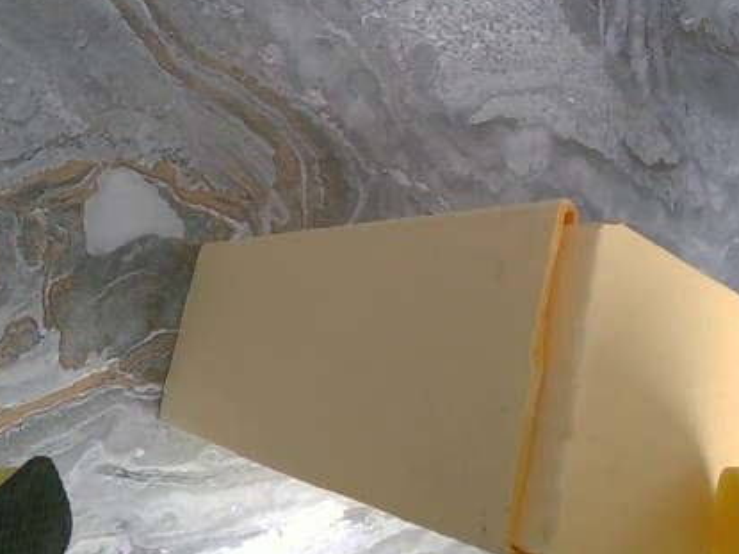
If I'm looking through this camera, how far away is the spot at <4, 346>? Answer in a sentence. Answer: The spot at <4, 346> sits 0.135 metres from the camera.
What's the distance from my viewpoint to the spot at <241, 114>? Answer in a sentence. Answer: Seen from the camera, the spot at <241, 114> lies at a depth of 0.165 metres.
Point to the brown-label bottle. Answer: I can't see the brown-label bottle here.
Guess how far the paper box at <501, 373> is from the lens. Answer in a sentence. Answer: The paper box at <501, 373> is at a depth of 0.081 metres.
